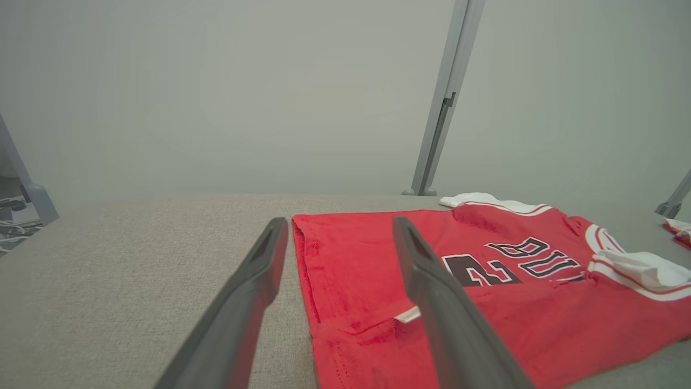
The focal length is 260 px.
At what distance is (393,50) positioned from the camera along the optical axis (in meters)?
0.58

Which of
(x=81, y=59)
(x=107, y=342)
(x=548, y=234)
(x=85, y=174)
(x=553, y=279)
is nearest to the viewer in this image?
(x=107, y=342)

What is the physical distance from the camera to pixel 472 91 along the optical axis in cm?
65.0

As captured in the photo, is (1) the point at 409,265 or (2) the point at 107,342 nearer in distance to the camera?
(1) the point at 409,265

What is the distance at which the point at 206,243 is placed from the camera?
0.28 m

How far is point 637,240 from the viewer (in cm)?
37.8

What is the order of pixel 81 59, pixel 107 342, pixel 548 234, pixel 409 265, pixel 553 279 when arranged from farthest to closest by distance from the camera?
pixel 81 59, pixel 548 234, pixel 553 279, pixel 107 342, pixel 409 265

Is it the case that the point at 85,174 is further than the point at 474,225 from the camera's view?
Yes

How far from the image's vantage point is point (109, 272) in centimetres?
23.6

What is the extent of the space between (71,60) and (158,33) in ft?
0.61

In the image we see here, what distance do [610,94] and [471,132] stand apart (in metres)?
0.41

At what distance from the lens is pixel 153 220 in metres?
0.32

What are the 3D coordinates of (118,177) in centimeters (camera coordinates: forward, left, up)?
(61.5, 54.8, 6.7)

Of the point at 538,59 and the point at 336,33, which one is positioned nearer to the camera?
the point at 336,33

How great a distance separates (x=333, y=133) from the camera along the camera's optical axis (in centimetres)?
64.4

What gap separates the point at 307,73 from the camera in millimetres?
573

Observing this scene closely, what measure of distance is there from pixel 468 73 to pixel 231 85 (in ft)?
1.80

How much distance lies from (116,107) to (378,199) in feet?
1.95

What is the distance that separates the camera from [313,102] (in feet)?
1.98

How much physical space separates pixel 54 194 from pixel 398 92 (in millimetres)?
879

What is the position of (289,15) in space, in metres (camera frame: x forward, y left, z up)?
(0.518, 0.113, 0.380)

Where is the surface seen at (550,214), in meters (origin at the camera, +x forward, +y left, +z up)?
(0.379, -0.301, -0.014)

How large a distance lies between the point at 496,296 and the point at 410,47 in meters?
0.56
